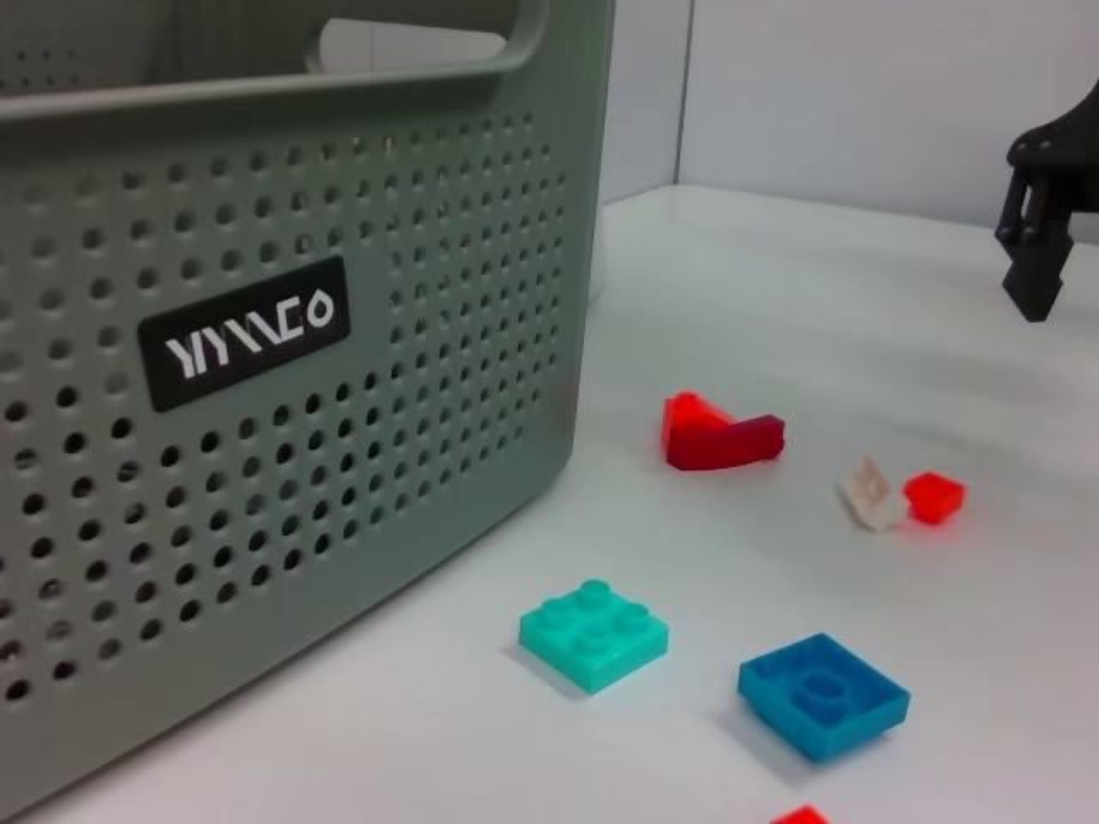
need width of the teal block at (595, 634)
[a] 2 centimeters
[b] 3 centimeters
[b]
Range to the teal block at (595, 634)?
[a] 52 centimeters
[b] 93 centimeters
[c] 30 centimeters
[c]
